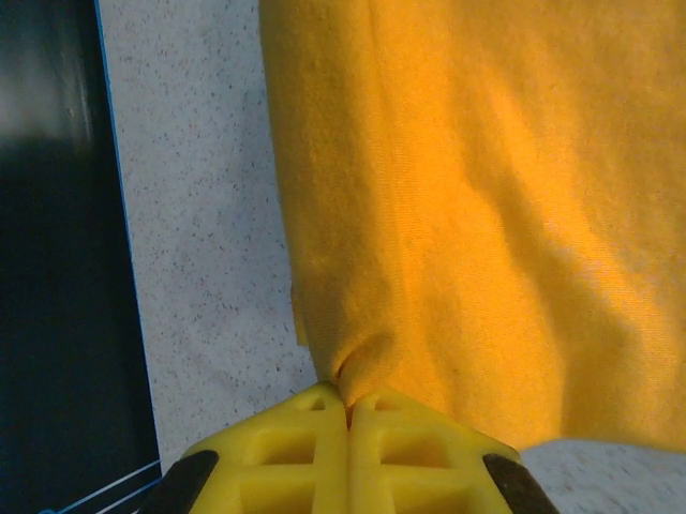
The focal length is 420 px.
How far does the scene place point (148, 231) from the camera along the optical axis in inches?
13.54

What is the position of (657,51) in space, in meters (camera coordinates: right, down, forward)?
(0.104, -0.068, 0.137)

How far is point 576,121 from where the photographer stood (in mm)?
150

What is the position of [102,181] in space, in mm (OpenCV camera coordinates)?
(-218, -68, 375)

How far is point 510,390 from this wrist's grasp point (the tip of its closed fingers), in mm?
87

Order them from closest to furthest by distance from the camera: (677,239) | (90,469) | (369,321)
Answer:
(369,321)
(677,239)
(90,469)

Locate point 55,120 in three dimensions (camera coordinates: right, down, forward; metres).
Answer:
(-0.242, -0.114, 0.346)

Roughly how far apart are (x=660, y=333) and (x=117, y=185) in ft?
1.342

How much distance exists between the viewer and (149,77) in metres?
0.318

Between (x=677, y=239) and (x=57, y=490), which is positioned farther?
(x=57, y=490)

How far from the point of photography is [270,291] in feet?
0.882

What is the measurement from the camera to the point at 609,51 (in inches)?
5.65

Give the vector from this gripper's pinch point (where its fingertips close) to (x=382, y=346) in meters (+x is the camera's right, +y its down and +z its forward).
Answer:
(0.008, -0.014, 0.003)

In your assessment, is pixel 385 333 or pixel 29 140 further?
pixel 29 140

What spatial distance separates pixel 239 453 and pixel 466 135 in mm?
136

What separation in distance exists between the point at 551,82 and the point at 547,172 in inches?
1.30

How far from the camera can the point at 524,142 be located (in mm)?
153

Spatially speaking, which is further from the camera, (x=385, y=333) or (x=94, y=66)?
(x=94, y=66)

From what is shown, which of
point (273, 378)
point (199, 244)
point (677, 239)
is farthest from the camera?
point (199, 244)

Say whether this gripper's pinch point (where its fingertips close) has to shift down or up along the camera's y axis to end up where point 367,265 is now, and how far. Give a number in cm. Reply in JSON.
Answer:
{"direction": "up", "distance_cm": 3.2}

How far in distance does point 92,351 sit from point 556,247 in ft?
1.235

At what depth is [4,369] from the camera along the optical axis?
31.4 centimetres

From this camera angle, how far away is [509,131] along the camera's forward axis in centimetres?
15.4

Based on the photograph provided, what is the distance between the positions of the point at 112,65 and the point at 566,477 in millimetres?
421

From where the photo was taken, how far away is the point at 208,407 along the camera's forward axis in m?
0.325

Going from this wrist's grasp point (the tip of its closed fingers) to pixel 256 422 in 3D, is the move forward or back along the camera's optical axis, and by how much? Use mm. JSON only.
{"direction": "back", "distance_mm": 21}

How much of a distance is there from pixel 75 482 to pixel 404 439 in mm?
399
